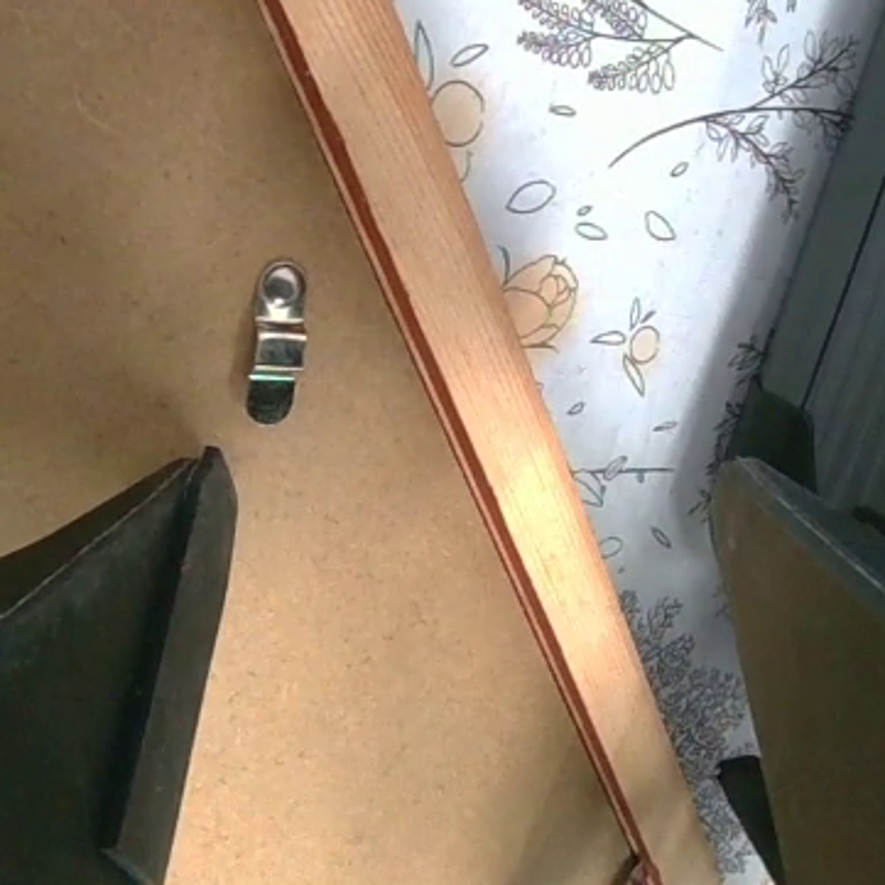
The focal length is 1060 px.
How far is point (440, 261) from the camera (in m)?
0.153
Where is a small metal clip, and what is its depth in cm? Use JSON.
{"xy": [283, 288], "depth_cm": 15.2}
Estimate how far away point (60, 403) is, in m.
0.140
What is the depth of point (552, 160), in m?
0.180
